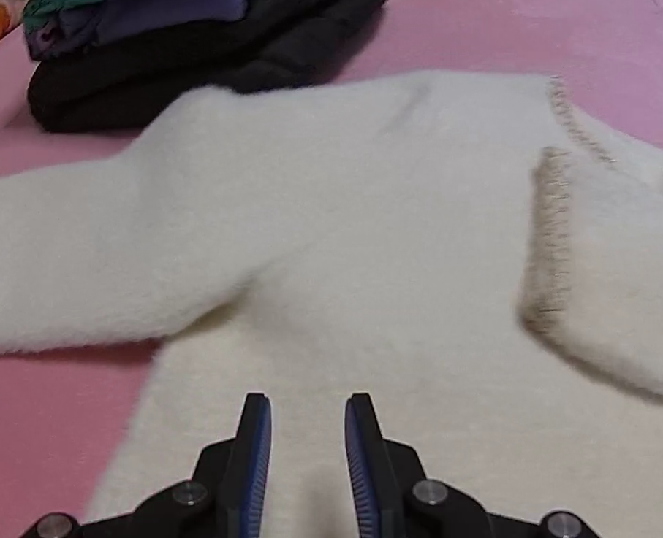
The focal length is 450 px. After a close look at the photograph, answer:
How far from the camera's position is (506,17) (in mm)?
449

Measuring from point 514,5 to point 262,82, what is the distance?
0.40 meters

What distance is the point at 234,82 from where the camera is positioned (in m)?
0.30

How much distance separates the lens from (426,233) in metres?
0.24

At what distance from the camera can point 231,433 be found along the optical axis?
0.18m

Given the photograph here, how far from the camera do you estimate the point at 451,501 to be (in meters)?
0.07

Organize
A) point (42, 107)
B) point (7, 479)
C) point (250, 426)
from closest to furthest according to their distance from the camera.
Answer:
1. point (250, 426)
2. point (7, 479)
3. point (42, 107)

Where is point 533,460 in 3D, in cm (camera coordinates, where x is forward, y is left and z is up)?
(16.6, -8.9, -8.1)

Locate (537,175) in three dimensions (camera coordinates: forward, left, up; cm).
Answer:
(26.5, -13.5, 6.2)

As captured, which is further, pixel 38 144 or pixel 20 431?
pixel 38 144

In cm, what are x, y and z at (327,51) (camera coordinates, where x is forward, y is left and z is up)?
(33.3, 0.1, 17.7)

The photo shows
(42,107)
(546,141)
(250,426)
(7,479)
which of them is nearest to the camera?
(250,426)

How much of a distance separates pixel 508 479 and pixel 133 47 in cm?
37.6

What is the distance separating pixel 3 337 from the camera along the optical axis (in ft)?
0.69

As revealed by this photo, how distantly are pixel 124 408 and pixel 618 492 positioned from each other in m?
0.24

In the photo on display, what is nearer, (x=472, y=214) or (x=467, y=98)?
(x=472, y=214)

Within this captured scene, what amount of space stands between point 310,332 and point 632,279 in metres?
0.19

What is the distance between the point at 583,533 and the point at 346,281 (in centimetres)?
16.7

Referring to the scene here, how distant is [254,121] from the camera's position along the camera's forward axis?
28.0 centimetres

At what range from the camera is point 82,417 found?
0.626 feet

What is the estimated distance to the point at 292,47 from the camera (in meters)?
0.31

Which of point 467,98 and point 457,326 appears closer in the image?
point 457,326
